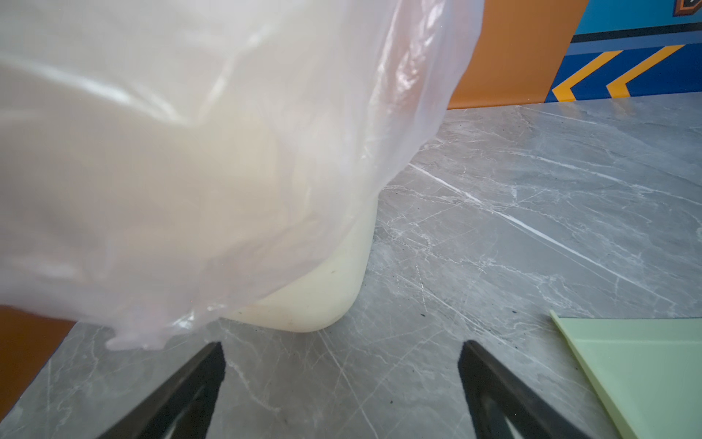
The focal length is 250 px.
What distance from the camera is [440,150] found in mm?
345

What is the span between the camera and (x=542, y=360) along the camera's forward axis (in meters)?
0.17

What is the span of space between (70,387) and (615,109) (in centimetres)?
69.7

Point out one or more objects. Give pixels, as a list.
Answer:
- dustpan (645, 372)

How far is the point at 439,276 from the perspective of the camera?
0.22 metres

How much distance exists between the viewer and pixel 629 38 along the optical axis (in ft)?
1.21

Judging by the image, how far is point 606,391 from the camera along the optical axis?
0.489 feet

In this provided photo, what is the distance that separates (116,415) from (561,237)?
388mm

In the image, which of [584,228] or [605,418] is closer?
[605,418]

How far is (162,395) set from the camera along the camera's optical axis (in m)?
0.07

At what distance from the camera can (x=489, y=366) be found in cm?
8.2

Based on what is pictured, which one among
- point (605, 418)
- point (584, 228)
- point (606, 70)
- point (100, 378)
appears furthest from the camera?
point (606, 70)

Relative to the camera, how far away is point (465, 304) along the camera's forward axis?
200 millimetres

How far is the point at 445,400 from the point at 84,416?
0.832 feet

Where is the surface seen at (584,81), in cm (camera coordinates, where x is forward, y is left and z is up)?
(41.0, -40.3, 20.9)

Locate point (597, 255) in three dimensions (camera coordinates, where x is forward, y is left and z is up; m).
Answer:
(0.215, -0.223, -0.033)

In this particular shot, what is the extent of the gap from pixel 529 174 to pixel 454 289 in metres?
0.18

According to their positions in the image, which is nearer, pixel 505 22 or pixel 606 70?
pixel 505 22
